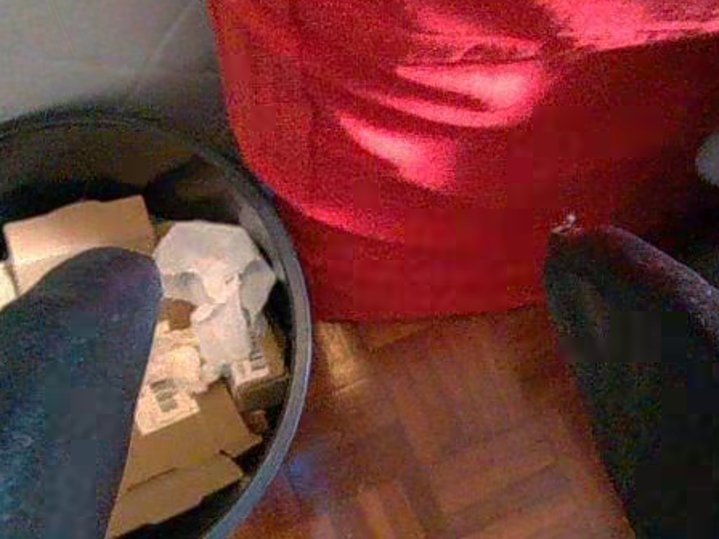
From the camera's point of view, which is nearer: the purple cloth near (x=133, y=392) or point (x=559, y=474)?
I don't see any purple cloth in this image.
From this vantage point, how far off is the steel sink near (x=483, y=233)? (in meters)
I don't see any steel sink in this image.
